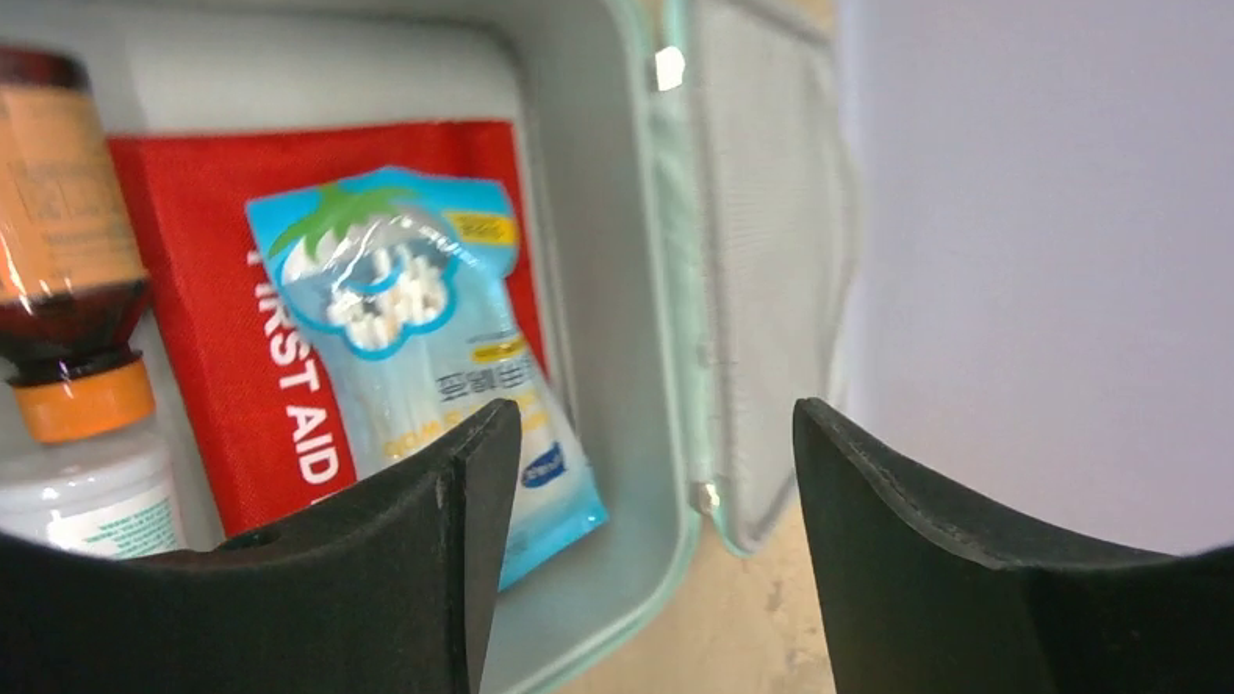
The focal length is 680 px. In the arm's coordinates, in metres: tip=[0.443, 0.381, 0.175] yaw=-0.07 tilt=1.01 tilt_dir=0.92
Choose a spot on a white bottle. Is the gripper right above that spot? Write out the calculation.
White bottle: pixel (82, 493)
Where the gripper would land: (428, 352)
Gap right in the picture ≈ -0.098 m
Gap up in the picture ≈ -0.027 m
Picture right, in the arm's axes = (cos(yaw), sin(yaw)) = (cos(-0.07), sin(-0.07)) = (0.998, -0.070)
Picture up, in the arm's axes = (-sin(yaw), cos(yaw)) = (0.070, 0.998)
Move = gap right × picture right + gap up × picture up = -0.098 × (0.998, -0.070) + (-0.027) × (0.070, 0.998) = (-0.100, -0.020) m
Goal = tip + move = (0.443, 0.381) + (-0.100, -0.020) = (0.343, 0.361) m
Length of the move = √((-0.100)² + (-0.020)²) = 0.102 m
Lined up (within 0.02 m)? 0.102 ≥ 0.02, so no
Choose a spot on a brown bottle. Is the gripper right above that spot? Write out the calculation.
Brown bottle: pixel (68, 275)
Where the gripper would land: (428, 352)
Gap right in the picture ≈ -0.097 m
Gap up in the picture ≈ 0.029 m
Picture right, in the arm's axes = (cos(yaw), sin(yaw)) = (cos(-0.07), sin(-0.07)) = (0.998, -0.070)
Picture up, in the arm's axes = (-sin(yaw), cos(yaw)) = (0.070, 0.998)
Move = gap right × picture right + gap up × picture up = -0.097 × (0.998, -0.070) + 0.029 × (0.070, 0.998) = (-0.095, 0.036) m
Goal = tip + move = (0.443, 0.381) + (-0.095, 0.036) = (0.348, 0.417) m
Length of the move = √((-0.095)² + 0.036²) = 0.102 m
Lined up (within 0.02 m)? 0.102 ≥ 0.02, so no
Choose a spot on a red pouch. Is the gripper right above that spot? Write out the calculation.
Red pouch: pixel (257, 391)
Where the gripper would land: (428, 352)
Gap right in the picture ≈ -0.051 m
Gap up in the picture ≈ -0.010 m
Picture right, in the arm's axes = (cos(yaw), sin(yaw)) = (cos(-0.07), sin(-0.07)) = (0.998, -0.070)
Picture up, in the arm's axes = (-sin(yaw), cos(yaw)) = (0.070, 0.998)
Move = gap right × picture right + gap up × picture up = -0.051 × (0.998, -0.070) + (-0.010) × (0.070, 0.998) = (-0.052, -0.006) m
Goal = tip + move = (0.443, 0.381) + (-0.052, -0.006) = (0.391, 0.375) m
Length of the move = √((-0.052)² + (-0.006)²) = 0.052 m
Lined up (within 0.02 m)? 0.052 ≥ 0.02, so no
